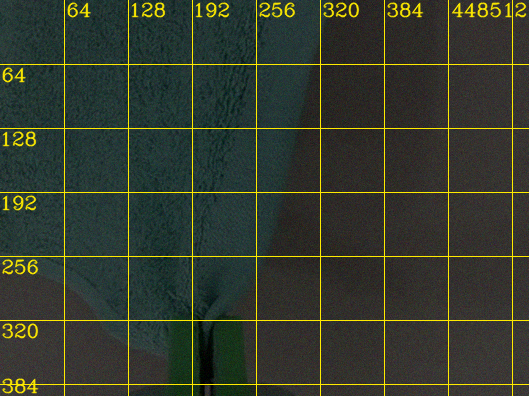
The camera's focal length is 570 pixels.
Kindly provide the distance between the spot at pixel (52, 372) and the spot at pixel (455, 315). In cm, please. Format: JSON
{"result_cm": 17.3}
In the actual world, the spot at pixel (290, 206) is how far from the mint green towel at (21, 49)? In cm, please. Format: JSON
{"result_cm": 11.3}
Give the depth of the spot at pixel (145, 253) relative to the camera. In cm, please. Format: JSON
{"result_cm": 20.6}
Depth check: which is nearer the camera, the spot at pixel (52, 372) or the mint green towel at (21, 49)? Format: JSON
{"result": "mint green towel at (21, 49)"}
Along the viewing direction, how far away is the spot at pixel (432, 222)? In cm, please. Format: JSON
{"result_cm": 19.8}
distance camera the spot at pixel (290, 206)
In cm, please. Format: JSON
{"result_cm": 20.1}
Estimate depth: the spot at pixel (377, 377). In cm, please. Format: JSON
{"result_cm": 22.0}
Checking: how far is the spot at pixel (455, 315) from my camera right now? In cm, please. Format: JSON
{"result_cm": 20.8}
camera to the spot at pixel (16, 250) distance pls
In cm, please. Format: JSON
{"result_cm": 21.6}
